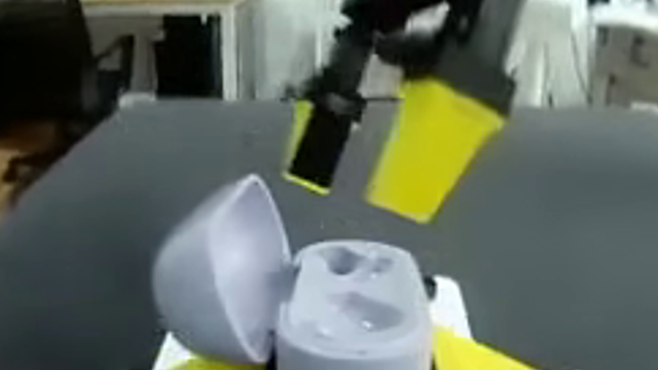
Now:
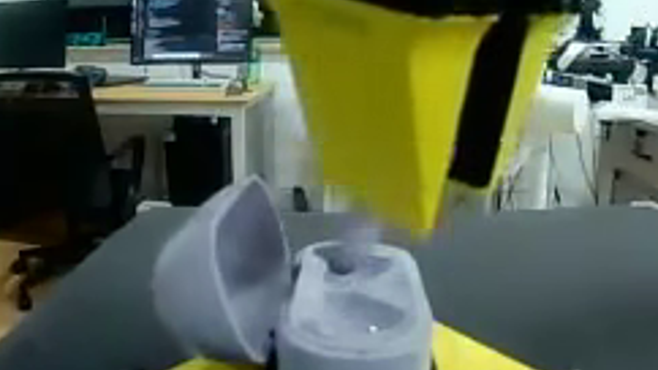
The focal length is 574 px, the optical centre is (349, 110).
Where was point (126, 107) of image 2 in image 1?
[115, 7]
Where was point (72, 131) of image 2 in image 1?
[60, 38]
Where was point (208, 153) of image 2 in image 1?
[198, 53]
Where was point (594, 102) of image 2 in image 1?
[591, 3]
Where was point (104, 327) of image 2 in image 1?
[78, 234]
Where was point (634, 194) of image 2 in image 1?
[632, 98]
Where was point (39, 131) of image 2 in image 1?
[27, 40]
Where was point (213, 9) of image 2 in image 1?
out of view
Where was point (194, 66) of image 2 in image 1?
out of view
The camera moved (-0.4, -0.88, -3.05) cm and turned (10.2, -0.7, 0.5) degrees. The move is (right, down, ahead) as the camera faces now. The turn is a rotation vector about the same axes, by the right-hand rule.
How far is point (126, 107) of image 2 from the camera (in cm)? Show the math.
In image 1: (115, 7)
Lens distortion: too large to triangulate
Depth ≈ 200.8 cm
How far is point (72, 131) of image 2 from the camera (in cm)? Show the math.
In image 1: (60, 38)
Lens distortion: too large to triangulate
Depth ≈ 170.1 cm
